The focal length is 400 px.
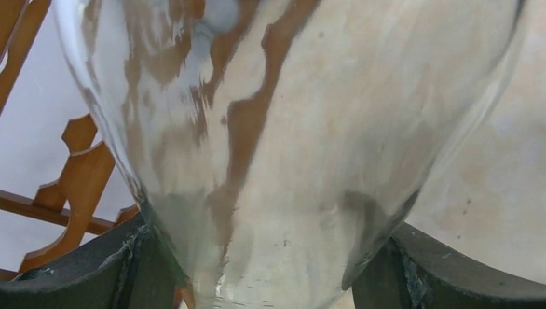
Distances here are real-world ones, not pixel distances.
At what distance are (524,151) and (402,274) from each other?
137mm

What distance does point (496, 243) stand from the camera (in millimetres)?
183

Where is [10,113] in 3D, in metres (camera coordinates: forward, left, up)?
(0.605, 0.404, 0.063)

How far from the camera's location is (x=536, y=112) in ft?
0.619

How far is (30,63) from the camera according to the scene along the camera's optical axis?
0.632 metres

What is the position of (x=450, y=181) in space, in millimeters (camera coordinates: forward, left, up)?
(212, -93, -14)

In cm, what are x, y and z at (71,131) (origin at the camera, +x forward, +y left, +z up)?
(51.9, 26.5, 3.1)

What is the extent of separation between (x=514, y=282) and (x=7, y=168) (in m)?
0.682

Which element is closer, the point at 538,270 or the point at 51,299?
the point at 51,299

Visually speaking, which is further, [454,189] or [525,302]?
[454,189]

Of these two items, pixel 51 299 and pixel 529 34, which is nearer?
pixel 51 299

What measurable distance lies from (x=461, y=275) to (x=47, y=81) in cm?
71.1

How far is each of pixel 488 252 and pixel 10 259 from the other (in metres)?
0.627

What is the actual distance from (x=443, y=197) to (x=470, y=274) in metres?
0.149

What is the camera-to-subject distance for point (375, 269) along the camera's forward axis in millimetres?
106

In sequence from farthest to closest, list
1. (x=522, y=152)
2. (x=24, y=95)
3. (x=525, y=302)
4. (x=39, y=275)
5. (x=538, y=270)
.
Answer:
1. (x=24, y=95)
2. (x=522, y=152)
3. (x=538, y=270)
4. (x=39, y=275)
5. (x=525, y=302)

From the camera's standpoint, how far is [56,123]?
2.104 feet

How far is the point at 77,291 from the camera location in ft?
0.207

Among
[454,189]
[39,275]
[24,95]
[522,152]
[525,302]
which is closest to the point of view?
[525,302]

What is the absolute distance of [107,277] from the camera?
7.5 cm

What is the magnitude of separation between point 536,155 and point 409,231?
116 mm

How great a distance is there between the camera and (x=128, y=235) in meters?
0.097

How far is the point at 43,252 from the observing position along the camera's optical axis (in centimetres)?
34.0
